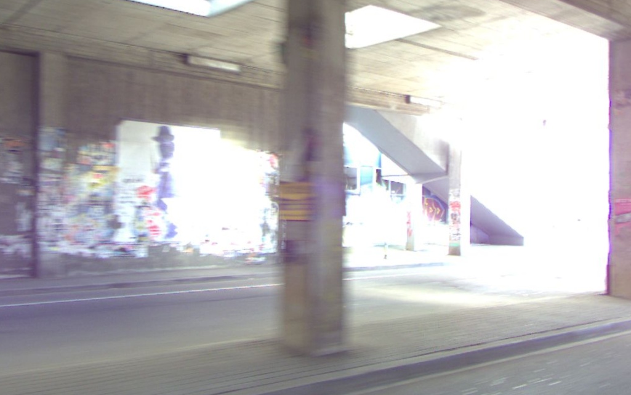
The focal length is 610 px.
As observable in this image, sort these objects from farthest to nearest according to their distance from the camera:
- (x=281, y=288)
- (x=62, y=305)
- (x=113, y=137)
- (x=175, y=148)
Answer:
1. (x=175, y=148)
2. (x=113, y=137)
3. (x=62, y=305)
4. (x=281, y=288)

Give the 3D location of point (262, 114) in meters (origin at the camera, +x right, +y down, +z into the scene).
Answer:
(-1.43, -2.10, 15.94)

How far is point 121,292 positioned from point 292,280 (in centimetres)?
543

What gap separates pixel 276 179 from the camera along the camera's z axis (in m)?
5.89

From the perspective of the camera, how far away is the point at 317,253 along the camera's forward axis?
5.72m

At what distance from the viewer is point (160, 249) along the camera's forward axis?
45.3 feet

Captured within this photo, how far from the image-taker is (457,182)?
21.4 m

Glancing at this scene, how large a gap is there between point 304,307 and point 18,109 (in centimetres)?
884

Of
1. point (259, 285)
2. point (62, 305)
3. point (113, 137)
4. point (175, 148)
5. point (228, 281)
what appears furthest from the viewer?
point (175, 148)

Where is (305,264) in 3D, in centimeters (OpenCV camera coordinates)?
(-11, 59, 563)

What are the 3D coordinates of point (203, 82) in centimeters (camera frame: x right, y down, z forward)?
(-274, -271, 1463)

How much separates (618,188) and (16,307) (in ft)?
31.7

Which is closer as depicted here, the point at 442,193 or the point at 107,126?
the point at 107,126

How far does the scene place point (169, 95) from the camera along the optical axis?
1399cm

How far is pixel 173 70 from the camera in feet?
45.9

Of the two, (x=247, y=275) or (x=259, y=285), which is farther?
(x=247, y=275)

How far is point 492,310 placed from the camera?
8.44 metres

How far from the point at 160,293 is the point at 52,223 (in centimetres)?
342

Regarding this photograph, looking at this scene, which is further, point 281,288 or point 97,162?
point 97,162

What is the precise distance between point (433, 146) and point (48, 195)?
13.4 m

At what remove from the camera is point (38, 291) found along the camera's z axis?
1019 centimetres

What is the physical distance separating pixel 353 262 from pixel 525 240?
13.3 m

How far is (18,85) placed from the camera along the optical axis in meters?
11.6
